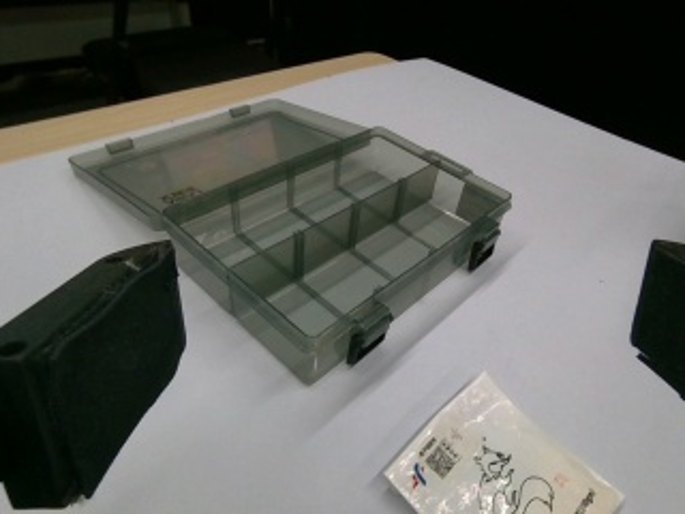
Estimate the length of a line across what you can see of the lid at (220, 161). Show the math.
Real size ≈ 20.6 cm
Edges: (107, 193), (355, 124)
Apparent size = √((355 - 107)² + (193 - 124)²) = 257 px
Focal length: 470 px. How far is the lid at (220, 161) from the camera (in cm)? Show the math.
Depth = focal length · real size / apparent size = 470 · 20.6 / 257 = 37.7 cm
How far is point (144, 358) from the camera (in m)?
0.07
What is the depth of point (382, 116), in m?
0.50
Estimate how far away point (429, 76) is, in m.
0.62
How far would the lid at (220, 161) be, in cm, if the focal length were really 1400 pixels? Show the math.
Depth = focal length · real size / apparent size = 1400 · 20.6 / 257 = 112.2 cm
